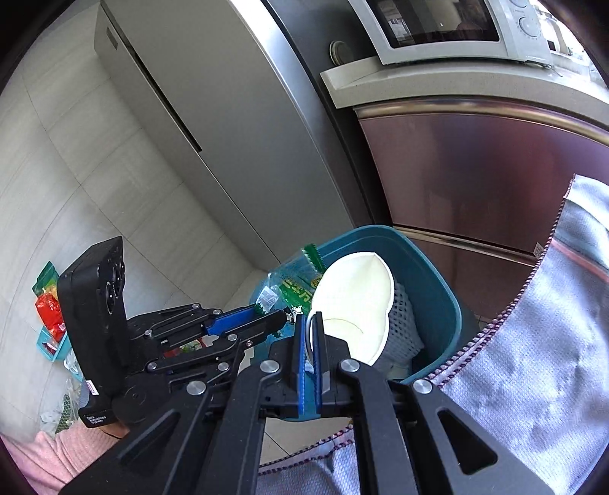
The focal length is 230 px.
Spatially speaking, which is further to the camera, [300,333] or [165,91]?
[165,91]

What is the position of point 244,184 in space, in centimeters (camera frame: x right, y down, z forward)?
(-19.3, -25.1, 69.2)

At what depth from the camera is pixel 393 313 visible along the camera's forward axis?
29.6 cm

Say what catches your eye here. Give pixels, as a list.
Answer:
- grey striped tablecloth (533,361)
- small turquoise basket (46,337)

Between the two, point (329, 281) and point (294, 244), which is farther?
point (294, 244)

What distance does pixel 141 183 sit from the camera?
0.91 m

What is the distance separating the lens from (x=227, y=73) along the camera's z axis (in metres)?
0.34

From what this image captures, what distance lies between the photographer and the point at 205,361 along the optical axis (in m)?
0.13

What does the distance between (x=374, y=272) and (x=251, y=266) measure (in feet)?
4.60

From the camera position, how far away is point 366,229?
27.7cm

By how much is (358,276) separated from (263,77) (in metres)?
0.41

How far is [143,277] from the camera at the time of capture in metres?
1.02

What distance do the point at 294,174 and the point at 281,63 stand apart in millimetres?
267

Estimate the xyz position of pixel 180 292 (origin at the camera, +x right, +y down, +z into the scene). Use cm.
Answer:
(-71.6, 16.6, 119.3)

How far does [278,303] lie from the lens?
19.4 centimetres

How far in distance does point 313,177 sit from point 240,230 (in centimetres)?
68.9

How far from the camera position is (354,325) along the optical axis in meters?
0.14

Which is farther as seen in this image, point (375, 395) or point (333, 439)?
point (333, 439)
